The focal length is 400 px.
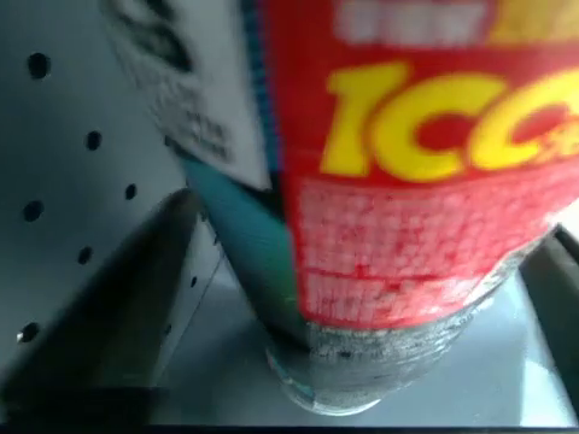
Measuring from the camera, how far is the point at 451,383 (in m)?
0.165

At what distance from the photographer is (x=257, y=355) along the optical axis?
171mm

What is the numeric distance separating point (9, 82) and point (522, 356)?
0.210 meters

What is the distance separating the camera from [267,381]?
16.4 centimetres

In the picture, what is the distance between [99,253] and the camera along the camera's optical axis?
0.120m

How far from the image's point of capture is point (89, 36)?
3.83 inches

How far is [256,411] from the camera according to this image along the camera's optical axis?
0.158m

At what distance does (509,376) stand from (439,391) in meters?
0.035

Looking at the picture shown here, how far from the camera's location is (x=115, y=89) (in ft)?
0.356

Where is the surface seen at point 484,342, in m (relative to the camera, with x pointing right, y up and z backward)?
(0.091, -0.059, -0.176)

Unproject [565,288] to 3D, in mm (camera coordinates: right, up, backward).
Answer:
(65, -17, -87)

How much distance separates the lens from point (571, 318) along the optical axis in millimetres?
85

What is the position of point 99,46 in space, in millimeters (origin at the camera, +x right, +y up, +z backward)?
(-47, 42, -100)

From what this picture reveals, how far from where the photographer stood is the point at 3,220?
91 mm
